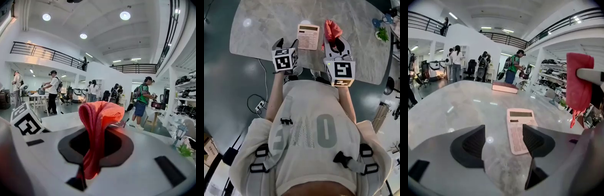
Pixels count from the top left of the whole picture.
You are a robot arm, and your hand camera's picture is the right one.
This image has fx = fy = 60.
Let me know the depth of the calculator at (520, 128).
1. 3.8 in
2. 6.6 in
2

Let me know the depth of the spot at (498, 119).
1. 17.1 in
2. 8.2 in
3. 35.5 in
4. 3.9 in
2

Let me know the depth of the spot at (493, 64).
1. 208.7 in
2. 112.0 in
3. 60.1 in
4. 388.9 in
2

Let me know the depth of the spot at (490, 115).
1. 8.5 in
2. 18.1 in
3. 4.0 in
1

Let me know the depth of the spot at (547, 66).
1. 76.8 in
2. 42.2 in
1

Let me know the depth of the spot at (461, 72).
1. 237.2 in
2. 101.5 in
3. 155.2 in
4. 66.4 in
2

